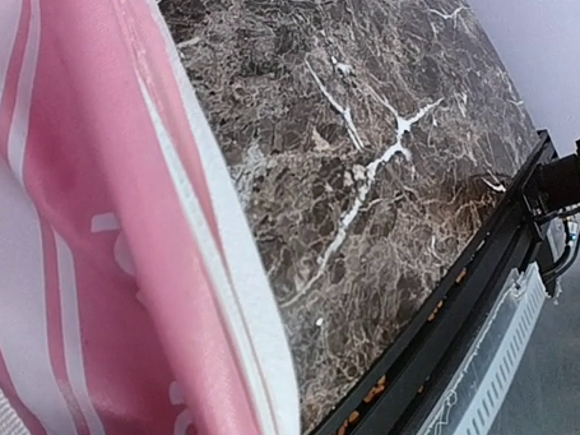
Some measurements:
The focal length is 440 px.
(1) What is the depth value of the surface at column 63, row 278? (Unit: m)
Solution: 0.133 meters
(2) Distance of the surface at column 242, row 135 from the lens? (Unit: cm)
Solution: 22.5 centimeters
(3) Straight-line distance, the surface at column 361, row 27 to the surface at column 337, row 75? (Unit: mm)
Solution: 84 millimeters
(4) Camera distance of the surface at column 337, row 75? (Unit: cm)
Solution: 29.6 centimeters
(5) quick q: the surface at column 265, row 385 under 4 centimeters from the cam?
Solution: no
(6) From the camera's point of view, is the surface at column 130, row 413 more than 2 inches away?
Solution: yes
